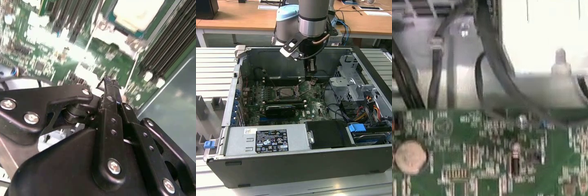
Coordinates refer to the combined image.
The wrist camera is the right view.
depth of the coin battery at pixel (408, 156): 22 centimeters
d(the spot at (438, 63), the spot at (460, 143)): 6 centimeters
the spot at (553, 56)-to-spot at (568, 119) depth gap: 7 centimeters
distance between the coin battery at pixel (408, 156) and the spot at (553, 56): 12 centimeters
